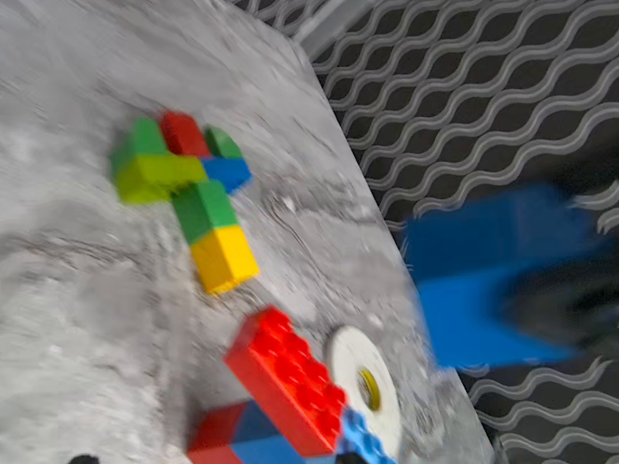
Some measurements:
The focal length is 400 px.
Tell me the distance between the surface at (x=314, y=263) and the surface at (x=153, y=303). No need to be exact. 24 cm
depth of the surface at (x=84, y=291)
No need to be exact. 21 cm
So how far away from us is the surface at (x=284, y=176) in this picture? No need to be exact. 50 cm
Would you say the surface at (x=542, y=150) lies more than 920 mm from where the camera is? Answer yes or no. No
